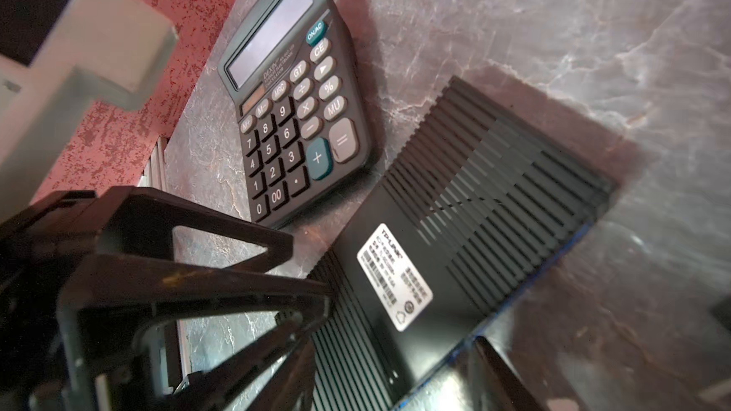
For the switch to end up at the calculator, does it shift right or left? left
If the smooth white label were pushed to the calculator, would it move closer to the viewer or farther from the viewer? farther
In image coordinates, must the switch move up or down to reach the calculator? up
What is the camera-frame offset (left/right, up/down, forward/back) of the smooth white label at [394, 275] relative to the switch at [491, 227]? left by 0.031 m, down by 0.020 m and forward by 0.018 m
